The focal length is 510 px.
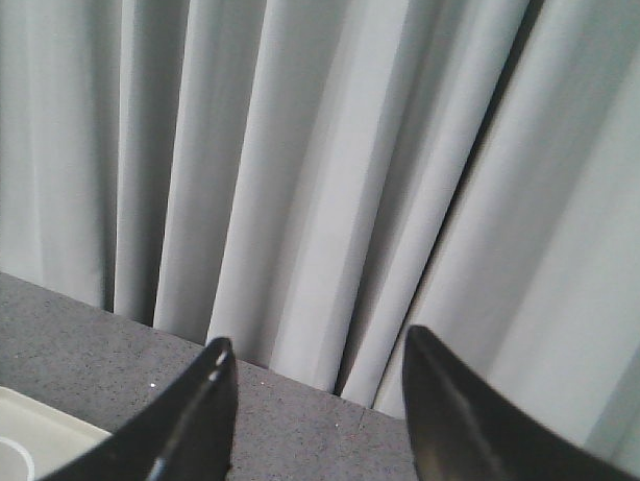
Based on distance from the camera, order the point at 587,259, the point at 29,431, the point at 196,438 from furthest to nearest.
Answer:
the point at 587,259 → the point at 29,431 → the point at 196,438

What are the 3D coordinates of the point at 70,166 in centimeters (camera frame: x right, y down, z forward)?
(-32.7, -9.7, 67.3)

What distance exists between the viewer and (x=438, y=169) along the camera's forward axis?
0.555 metres

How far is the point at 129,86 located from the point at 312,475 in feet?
1.590

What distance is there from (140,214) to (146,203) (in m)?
0.016

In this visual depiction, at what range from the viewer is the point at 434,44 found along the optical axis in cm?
55.7

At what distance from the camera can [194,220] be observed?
2.224 feet

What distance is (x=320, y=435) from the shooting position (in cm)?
60.0

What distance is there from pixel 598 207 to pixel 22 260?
0.771 m

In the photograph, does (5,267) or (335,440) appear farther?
(5,267)

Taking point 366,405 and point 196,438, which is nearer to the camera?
point 196,438

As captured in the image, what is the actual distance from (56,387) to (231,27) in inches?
17.82

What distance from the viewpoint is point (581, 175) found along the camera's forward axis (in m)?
0.564

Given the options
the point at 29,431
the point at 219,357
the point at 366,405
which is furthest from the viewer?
the point at 366,405

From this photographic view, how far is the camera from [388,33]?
1.699ft

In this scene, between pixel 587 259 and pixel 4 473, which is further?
pixel 587 259

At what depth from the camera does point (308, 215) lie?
63.1cm

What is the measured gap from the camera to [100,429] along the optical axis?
52.2cm

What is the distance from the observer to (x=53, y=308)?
28.08 inches

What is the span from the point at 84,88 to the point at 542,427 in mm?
691

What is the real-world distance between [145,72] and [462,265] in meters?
0.438

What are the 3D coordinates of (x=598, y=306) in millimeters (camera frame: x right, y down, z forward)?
(302, 71, 566)

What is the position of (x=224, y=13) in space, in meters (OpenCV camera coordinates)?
(-0.108, -0.256, 0.576)
